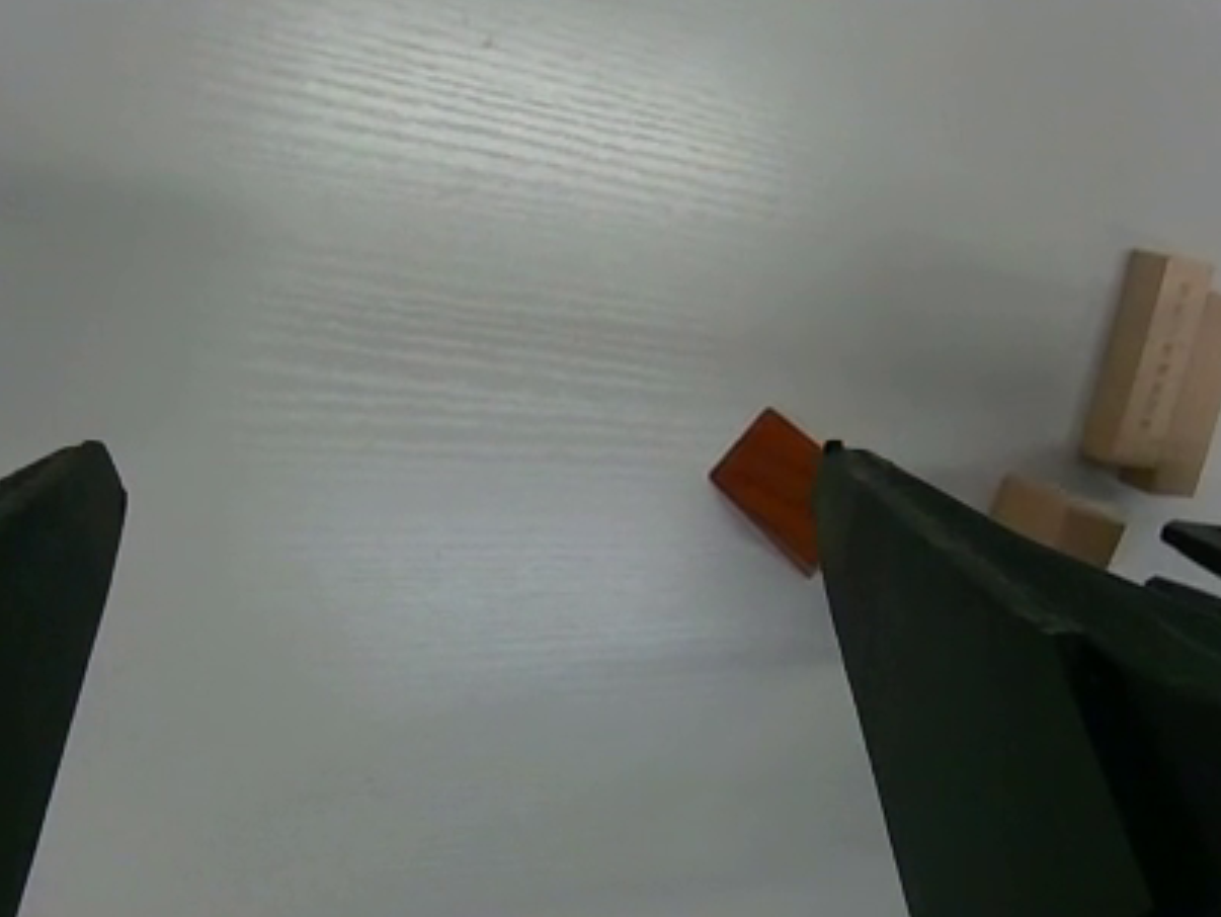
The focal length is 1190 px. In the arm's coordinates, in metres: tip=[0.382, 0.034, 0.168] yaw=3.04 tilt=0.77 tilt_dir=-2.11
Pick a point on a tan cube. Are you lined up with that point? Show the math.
Tan cube: at (1152, 335)
Spot straight below the gripper: (241, 284)
Error right in the picture ~ 0.304 m
Error up in the picture ~ -0.038 m
Picture right, in the arm's axes = (cos(yaw), sin(yaw)) = (cos(3.04), sin(3.04)) = (-0.995, 0.101)
Picture up, in the arm's axes = (-sin(yaw), cos(yaw)) = (-0.101, -0.995)
Move = error right * picture right + error up * picture up = 0.304 * (-0.995, 0.101) + (-0.038) * (-0.101, -0.995) = (-0.299, 0.069) m
Goal = tip + move = (0.382, 0.034) + (-0.299, 0.069) = (0.083, 0.103) m
Distance to move = sqrt((-0.299)**2 + 0.069**2) = 0.307 m
Lined up (within 0.02 m)? 0.307 >= 0.02, so no
